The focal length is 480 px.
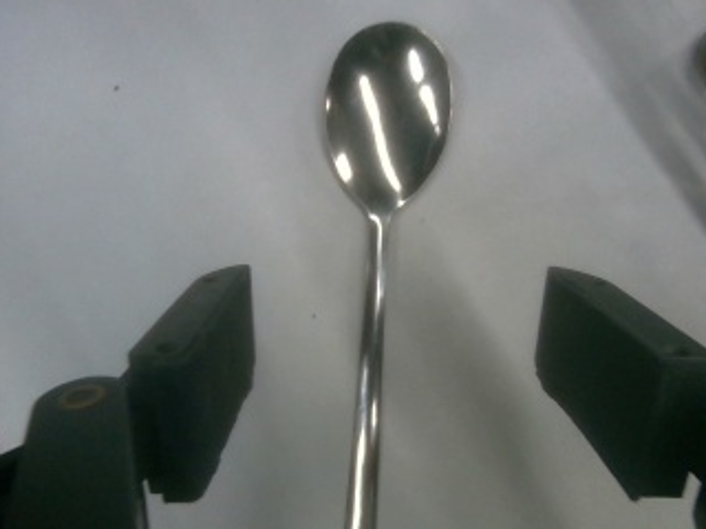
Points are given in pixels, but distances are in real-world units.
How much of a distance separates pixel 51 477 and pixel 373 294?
0.099m

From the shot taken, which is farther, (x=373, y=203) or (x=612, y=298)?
(x=373, y=203)

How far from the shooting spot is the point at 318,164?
145 mm

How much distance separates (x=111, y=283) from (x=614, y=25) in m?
0.171

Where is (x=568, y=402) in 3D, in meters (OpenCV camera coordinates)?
(0.039, 0.025, 0.086)

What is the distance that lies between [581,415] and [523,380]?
0.054 m

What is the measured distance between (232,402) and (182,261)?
72 mm

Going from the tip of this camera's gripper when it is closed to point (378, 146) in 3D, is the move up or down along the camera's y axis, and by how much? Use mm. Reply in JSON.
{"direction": "up", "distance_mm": 41}

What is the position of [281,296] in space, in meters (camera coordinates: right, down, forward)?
(-0.021, 0.009, 0.142)

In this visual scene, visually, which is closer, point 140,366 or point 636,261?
point 140,366

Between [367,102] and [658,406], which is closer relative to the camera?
[658,406]

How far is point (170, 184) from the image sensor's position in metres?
0.147

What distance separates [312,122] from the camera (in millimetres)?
146

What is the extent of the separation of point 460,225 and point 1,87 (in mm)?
152

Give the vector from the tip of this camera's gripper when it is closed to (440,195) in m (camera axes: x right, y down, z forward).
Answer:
(0.017, -0.027, 0.030)

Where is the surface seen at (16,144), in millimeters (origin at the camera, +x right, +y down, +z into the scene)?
(-106, -38, 150)

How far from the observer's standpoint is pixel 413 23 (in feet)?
0.482

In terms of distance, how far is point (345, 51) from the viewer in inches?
5.55

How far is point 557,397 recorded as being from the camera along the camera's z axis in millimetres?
90

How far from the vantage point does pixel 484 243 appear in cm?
14.0

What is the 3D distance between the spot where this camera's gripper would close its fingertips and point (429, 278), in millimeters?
31

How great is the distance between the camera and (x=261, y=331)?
14.1cm

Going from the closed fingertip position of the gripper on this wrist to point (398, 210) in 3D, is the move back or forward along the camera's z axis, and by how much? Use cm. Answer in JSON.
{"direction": "forward", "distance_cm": 3.0}

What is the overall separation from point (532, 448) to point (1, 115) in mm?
191

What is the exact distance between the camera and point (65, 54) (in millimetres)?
152
